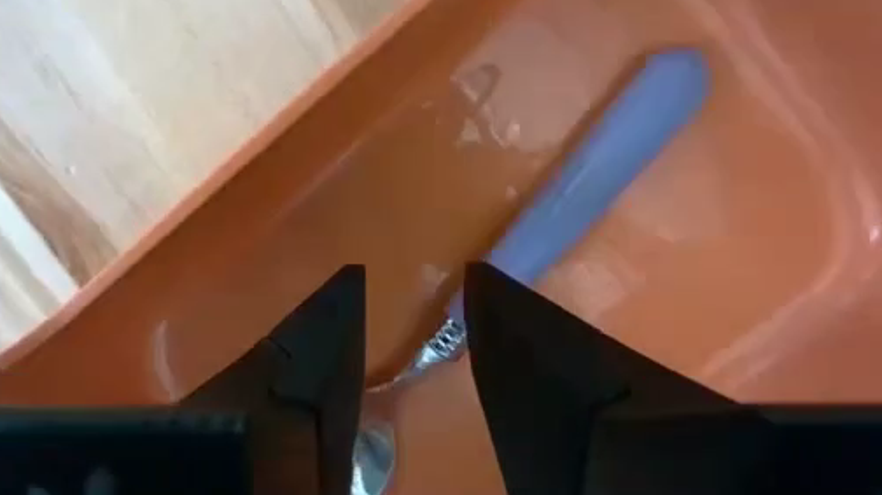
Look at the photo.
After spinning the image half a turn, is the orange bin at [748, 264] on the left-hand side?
yes

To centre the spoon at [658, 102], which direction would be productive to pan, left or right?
right

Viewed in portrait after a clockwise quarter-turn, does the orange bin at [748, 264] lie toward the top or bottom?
bottom

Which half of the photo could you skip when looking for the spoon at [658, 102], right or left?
left

